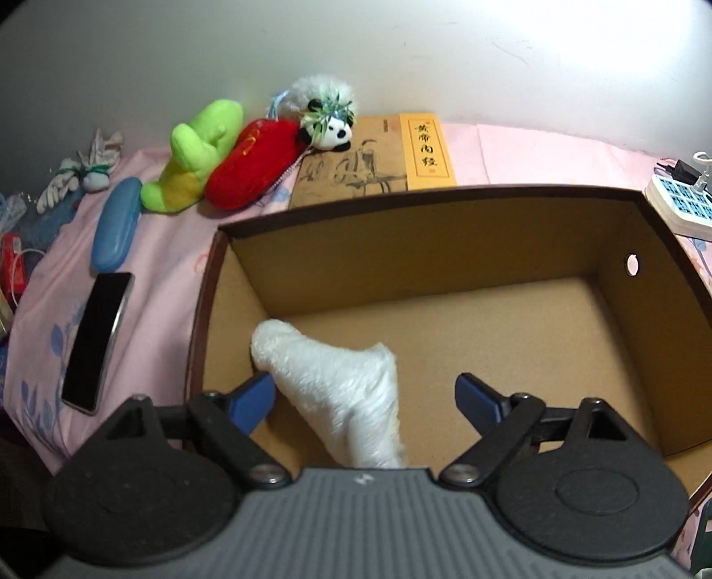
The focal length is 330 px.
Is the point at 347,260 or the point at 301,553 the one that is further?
the point at 347,260

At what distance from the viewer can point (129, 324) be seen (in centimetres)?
29.1

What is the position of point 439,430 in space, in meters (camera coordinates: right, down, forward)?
(0.051, 0.095, 0.217)

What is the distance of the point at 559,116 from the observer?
404 mm

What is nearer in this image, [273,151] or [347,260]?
[347,260]

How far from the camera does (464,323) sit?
261mm

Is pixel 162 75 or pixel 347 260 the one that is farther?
pixel 162 75

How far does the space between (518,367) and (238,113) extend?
474 millimetres

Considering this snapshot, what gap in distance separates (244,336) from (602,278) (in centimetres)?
31.9

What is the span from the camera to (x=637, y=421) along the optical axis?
0.195 metres

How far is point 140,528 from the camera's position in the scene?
0.117ft

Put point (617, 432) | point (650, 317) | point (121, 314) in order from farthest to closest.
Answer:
1. point (121, 314)
2. point (650, 317)
3. point (617, 432)

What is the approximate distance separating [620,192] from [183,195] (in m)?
0.461

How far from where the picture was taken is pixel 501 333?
25.4 cm

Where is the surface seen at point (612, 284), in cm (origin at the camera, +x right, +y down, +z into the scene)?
(23.2, -1.0, 25.0)

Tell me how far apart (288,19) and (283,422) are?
18.48 inches

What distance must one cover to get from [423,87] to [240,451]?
48.5 centimetres

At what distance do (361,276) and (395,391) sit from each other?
0.089 metres

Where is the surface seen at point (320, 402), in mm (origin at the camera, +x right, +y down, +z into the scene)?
(-26, 59, 176)

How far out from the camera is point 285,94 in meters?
0.368

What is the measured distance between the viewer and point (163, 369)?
264 millimetres

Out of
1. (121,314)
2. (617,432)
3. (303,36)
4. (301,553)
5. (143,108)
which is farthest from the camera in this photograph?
(143,108)

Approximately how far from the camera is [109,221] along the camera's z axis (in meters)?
0.327
